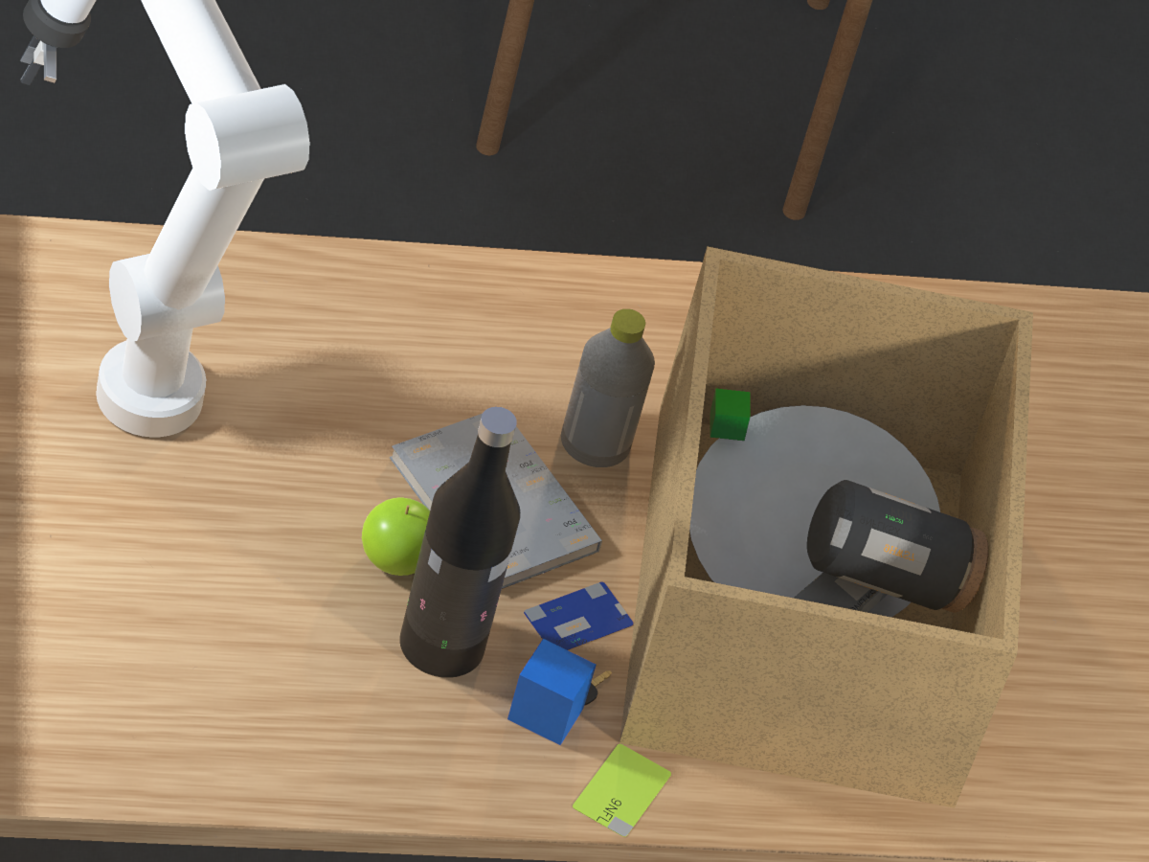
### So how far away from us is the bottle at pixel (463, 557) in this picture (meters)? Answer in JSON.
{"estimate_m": 3.85}

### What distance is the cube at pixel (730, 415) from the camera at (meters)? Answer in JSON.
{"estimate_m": 4.08}

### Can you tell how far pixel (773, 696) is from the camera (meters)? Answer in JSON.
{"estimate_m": 3.89}

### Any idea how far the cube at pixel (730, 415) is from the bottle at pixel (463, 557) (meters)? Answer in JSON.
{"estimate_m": 0.35}

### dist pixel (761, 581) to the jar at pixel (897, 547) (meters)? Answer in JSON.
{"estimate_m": 0.17}

